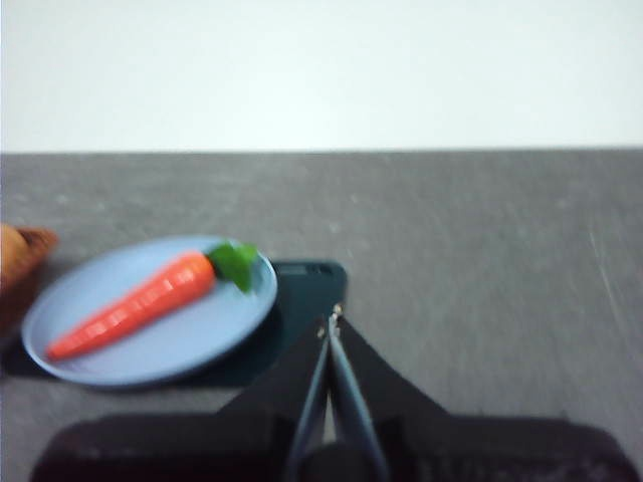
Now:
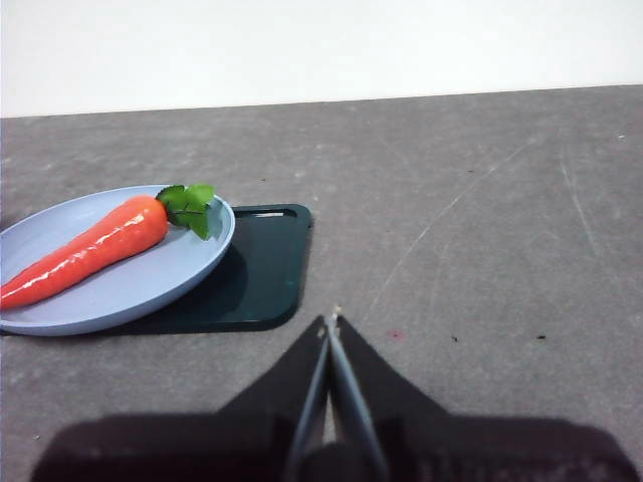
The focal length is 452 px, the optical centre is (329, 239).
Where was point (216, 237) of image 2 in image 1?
[257, 293]
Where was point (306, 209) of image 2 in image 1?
[341, 267]
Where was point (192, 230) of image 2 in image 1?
[235, 284]
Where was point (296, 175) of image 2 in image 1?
[332, 228]
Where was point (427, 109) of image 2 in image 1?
[459, 164]
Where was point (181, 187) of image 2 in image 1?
[228, 245]
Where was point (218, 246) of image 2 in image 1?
[259, 303]
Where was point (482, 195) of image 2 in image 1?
[511, 261]
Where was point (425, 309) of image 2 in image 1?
[453, 381]
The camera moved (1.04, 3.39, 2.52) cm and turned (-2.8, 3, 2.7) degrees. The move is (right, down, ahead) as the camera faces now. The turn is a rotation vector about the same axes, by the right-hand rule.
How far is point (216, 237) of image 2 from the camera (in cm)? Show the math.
Same point in image 1: (257, 293)
Lens distortion: small
With the camera's turn undone = (257, 293) rotated by (2.8, -3, -2.7) degrees = (235, 275)
Parallax in y = 275 − 237 = 38 px
Pixels from centre = 275 − 239 = 36 px
Depth = (focal length × move down − pixels from centre × move ahead) / parallax = (452 × 3.39 − 36 × 2.52) / 38 = (1532.28 − 90.72) / 38 = 1441.56 / 38 = 37.9 cm
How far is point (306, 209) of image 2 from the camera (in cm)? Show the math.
Same point in image 1: (341, 267)
Lens distortion: small
With the camera's turn undone = (341, 267) rotated by (2.8, -3, -2.7) degrees = (318, 245)
Parallax in y = 245 − 209 = 36 px
Pixels from centre = 245 − 239 = 6 px
Depth = (focal length × move down − pixels from centre × move ahead) / parallax = (452 × 3.39 − 6 × 2.52) / 36 = (1532.28 − 15.12) / 36 = 1517.16 / 36 = 42.1 cm
